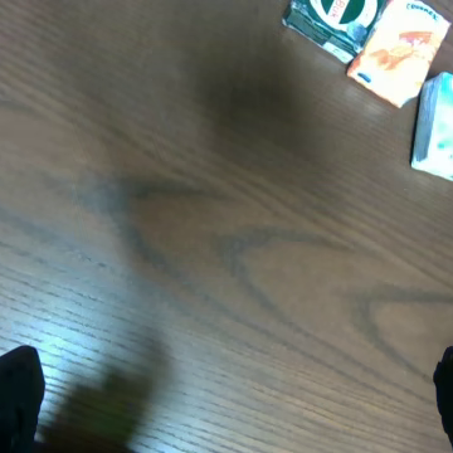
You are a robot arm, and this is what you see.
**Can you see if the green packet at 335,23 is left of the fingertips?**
No

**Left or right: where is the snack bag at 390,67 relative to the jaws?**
It's right for the snack bag at 390,67.

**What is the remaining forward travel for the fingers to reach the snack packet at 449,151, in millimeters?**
It's 230 millimeters.

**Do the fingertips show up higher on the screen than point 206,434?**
Yes.

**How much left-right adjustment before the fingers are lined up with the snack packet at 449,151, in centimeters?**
Something like 16.2 centimeters right.

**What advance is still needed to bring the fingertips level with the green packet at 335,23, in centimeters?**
Around 25.6 centimeters forward.

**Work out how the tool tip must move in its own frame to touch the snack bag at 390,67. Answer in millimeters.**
The gripper should go 114 millimeters right, 47 millimeters up and 248 millimeters forward.

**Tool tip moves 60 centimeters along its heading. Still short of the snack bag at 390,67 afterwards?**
No

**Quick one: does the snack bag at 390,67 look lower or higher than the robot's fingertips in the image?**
In the image, the snack bag at 390,67 appears higher than the robot's fingertips.

